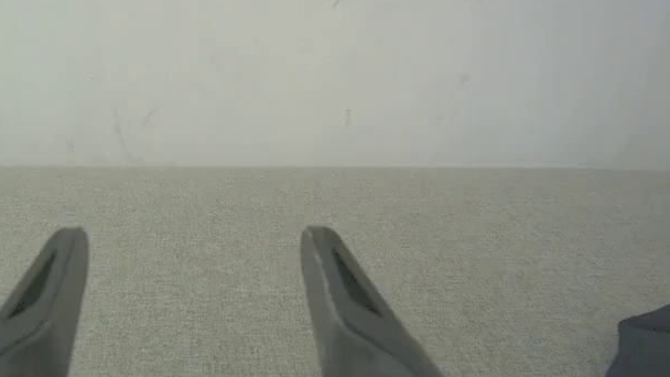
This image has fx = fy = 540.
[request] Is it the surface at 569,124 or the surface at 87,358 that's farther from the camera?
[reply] The surface at 569,124
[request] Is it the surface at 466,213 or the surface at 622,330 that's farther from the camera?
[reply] The surface at 466,213
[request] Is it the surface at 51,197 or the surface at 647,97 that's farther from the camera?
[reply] The surface at 647,97
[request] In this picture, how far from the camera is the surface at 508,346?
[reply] 29.5 cm
